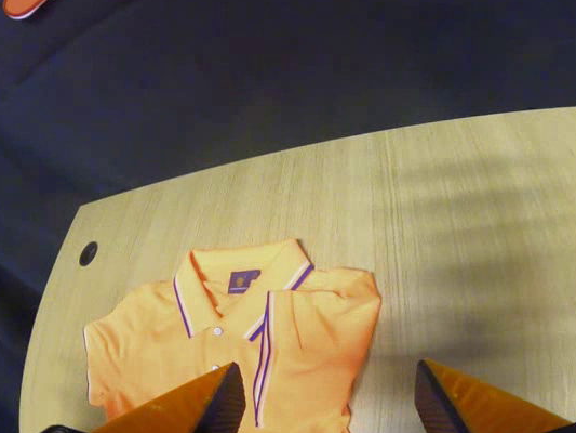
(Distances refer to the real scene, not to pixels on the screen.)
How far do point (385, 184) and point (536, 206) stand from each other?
0.16 metres

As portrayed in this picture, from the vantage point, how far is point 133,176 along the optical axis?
1.845ft

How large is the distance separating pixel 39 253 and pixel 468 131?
933 mm

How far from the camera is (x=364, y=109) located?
384mm

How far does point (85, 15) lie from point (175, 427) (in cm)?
39.3

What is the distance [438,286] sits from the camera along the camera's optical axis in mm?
271

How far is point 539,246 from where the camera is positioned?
0.24 m

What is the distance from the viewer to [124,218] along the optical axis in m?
0.55

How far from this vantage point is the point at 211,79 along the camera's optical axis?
0.36 meters

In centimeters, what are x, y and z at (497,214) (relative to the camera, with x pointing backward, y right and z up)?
(-28.3, 19.6, 0.3)

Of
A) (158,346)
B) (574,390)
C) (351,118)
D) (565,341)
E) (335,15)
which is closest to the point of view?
(574,390)

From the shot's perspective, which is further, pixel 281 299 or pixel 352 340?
pixel 281 299

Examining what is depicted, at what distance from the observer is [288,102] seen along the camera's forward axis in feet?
1.26

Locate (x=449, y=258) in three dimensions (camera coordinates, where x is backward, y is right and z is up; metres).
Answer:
(-0.282, 0.142, -0.041)

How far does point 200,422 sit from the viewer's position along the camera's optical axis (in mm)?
94

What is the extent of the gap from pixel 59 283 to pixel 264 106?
510 mm

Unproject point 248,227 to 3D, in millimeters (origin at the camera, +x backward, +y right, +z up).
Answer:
(-412, -48, -15)

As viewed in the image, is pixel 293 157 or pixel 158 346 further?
pixel 293 157

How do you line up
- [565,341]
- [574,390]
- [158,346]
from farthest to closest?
1. [158,346]
2. [565,341]
3. [574,390]

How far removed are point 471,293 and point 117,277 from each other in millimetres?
461

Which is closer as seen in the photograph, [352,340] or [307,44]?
[352,340]

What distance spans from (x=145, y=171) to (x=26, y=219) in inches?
14.42

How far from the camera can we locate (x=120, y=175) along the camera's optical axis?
561mm
